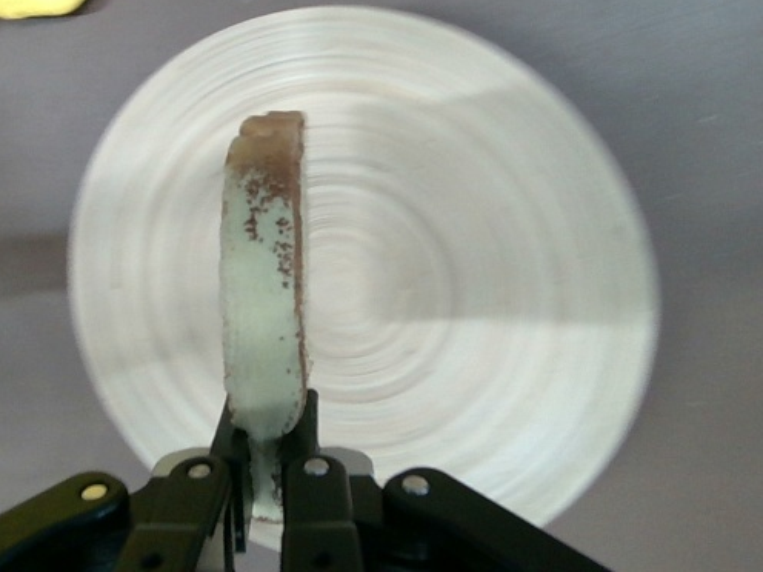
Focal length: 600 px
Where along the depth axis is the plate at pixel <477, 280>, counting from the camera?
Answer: 0.308 meters.
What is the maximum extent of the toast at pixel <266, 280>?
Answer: 0.091 meters.
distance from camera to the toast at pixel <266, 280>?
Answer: 0.118 meters.
